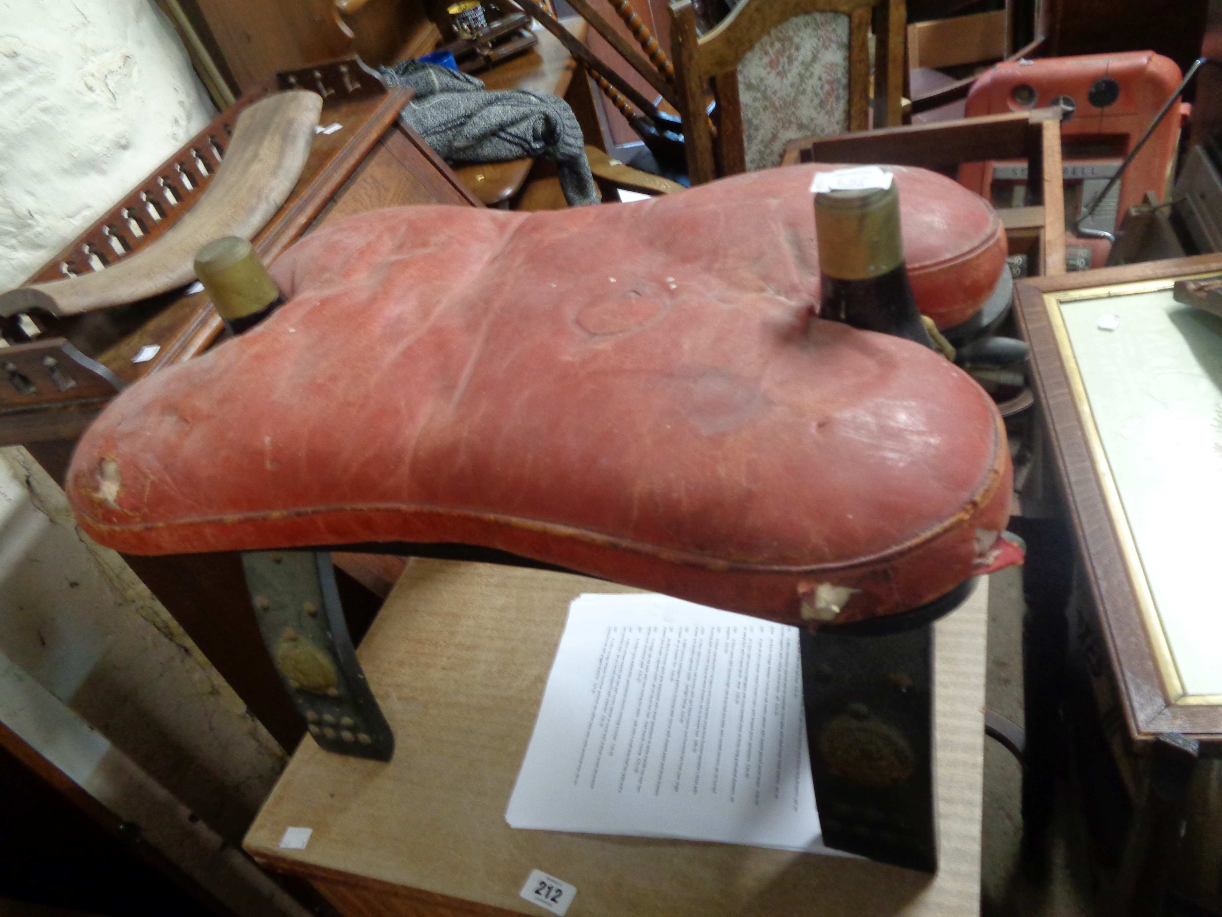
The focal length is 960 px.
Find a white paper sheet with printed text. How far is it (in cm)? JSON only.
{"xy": [671, 729], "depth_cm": 85.0}
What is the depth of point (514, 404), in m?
0.54
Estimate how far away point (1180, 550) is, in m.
0.76
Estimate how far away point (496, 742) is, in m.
0.87
